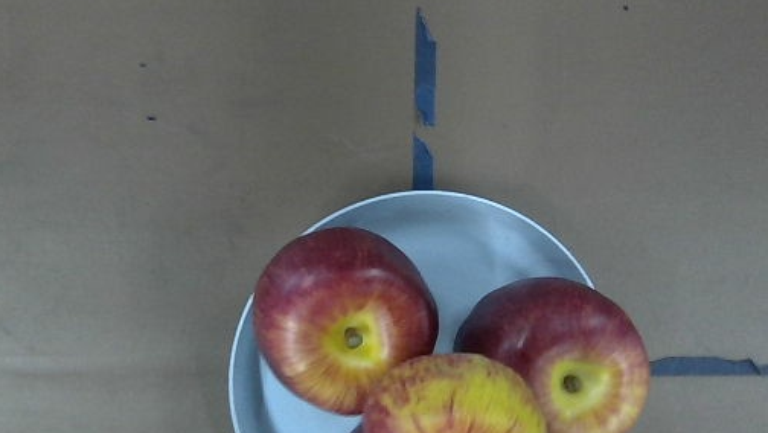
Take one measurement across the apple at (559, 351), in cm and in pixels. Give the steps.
Physical size ~ 7.5 cm
Edges: (501, 287), (628, 428)
Size in the image = sqrt((628 - 501)**2 + (428 - 287)**2) = 190 px
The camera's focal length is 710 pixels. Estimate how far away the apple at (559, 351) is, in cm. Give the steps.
Depth = focal length * physical size / size in the image = 710 * 7.5 / 190 = 28.0 cm
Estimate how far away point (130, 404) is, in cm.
34.3
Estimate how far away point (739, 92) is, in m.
0.337
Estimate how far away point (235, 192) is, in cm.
33.1
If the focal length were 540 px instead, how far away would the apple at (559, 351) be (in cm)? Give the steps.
Depth = focal length * physical size / size in the image = 540 * 7.5 / 190 = 21.3 cm
